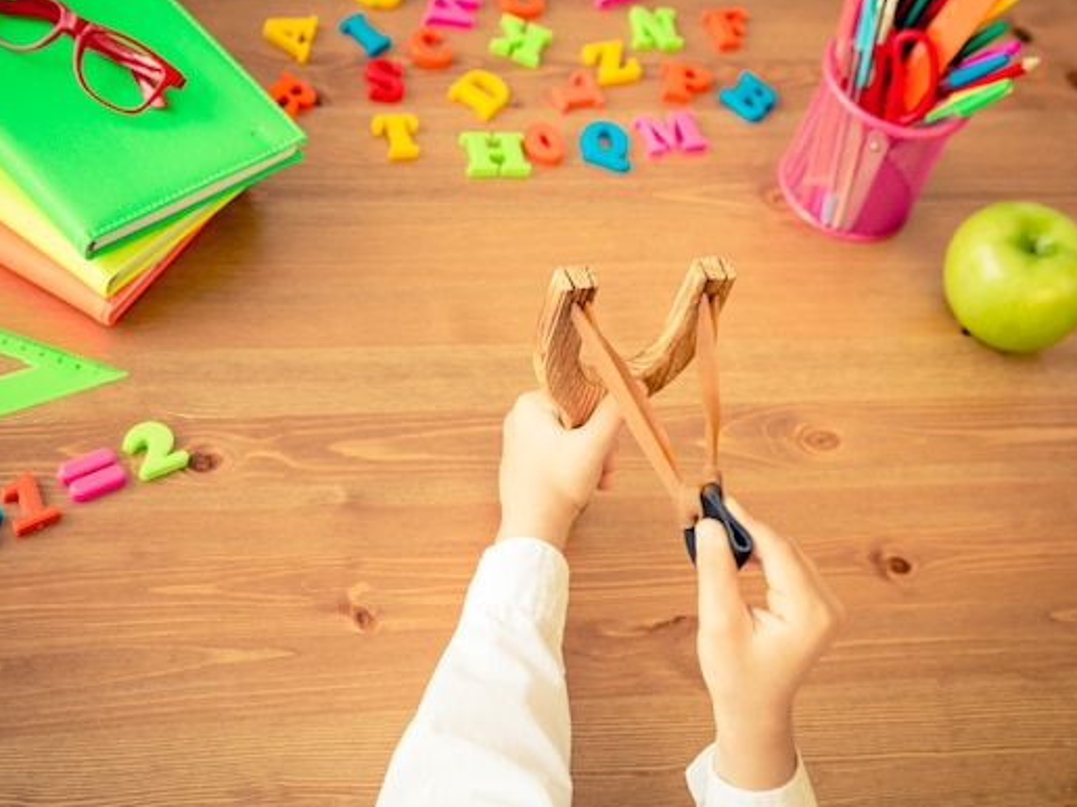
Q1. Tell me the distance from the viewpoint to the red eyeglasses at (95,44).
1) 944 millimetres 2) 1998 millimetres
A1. 1)

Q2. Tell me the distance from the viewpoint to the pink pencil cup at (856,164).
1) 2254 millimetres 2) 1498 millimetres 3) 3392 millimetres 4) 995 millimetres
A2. 4)

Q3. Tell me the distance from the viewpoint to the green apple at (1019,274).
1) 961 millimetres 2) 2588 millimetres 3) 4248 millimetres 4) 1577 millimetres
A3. 1)

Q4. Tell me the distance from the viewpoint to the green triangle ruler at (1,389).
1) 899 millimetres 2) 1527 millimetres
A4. 1)

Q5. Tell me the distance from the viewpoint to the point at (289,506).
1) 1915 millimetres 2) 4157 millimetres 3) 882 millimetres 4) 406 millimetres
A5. 3)

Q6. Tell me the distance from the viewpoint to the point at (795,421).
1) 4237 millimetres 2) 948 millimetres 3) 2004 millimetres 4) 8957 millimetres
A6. 2)

